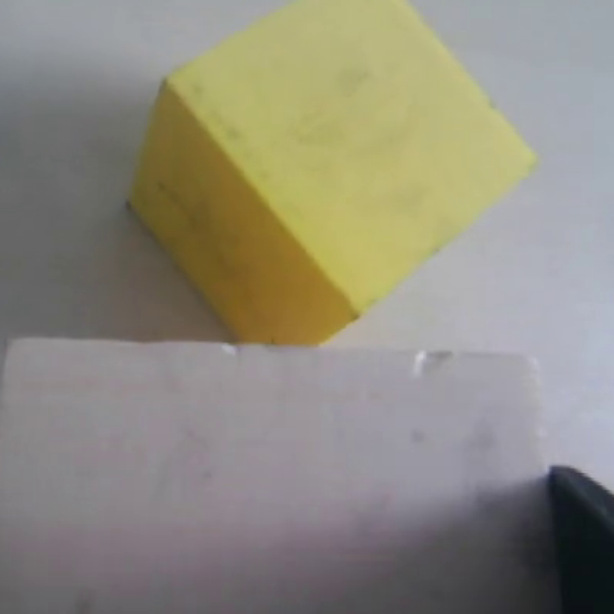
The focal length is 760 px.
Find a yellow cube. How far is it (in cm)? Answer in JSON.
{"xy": [324, 148], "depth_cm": 12.7}
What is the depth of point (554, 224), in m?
0.21
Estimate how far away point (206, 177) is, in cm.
13.4
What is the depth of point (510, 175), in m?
0.13
